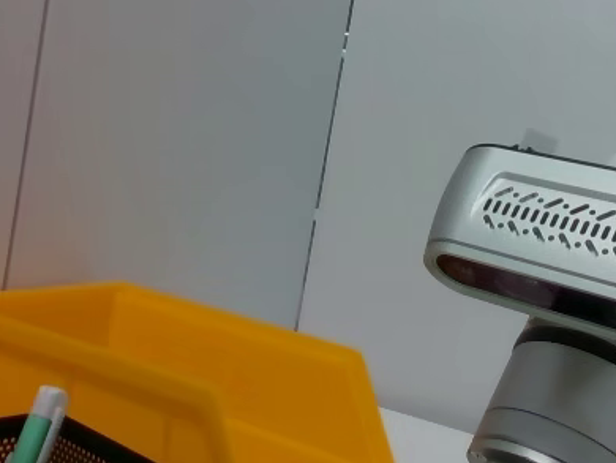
pixel x=125, y=26 depth estimate (centimeters):
60.9
d_depth(pixel x=360, y=106, pixel x=264, y=364) (centimeters):
33.9
camera-to-pixel x=531, y=105 distance (centimeters):
84.7
